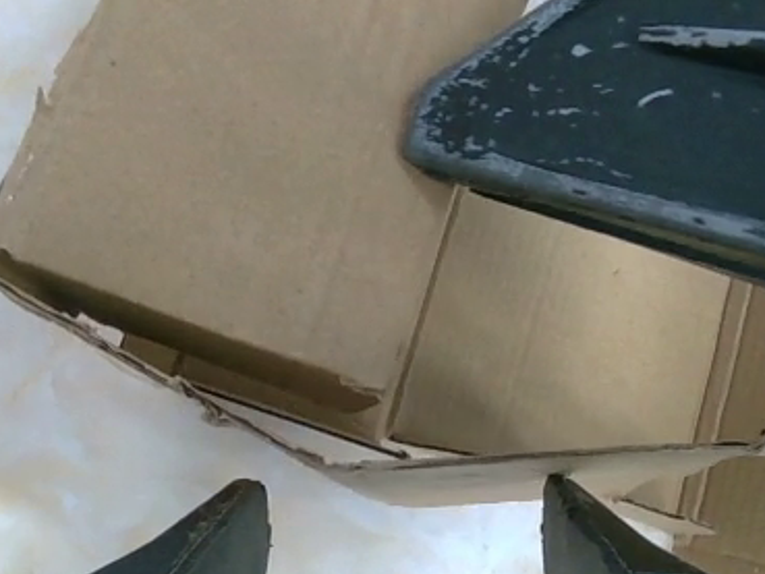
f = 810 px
**After going 1 inch forward, am I still short of the box at pixel (208, 197)?**
No.

**Sideways move to line up with the box at pixel (208, 197), please. (in inches) Reply in plain English.**
1 inch left to line up with the box at pixel (208, 197).

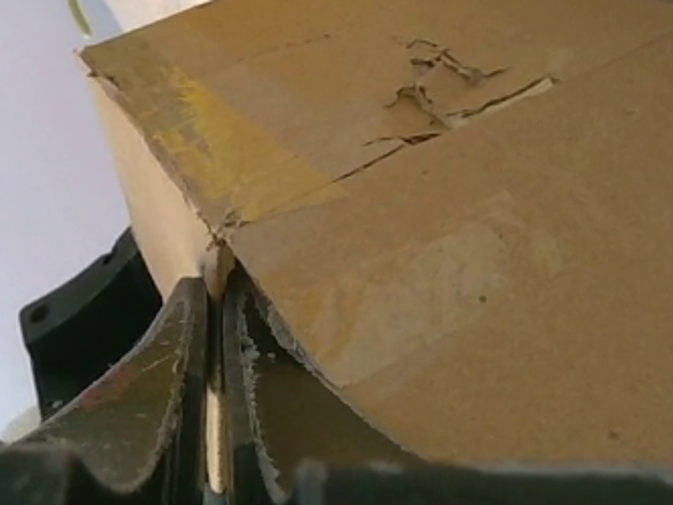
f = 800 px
**Sideways move to line up with the box at pixel (568, 220), please. (in inches) Reply in plain English.**
2 inches right to line up with the box at pixel (568, 220).

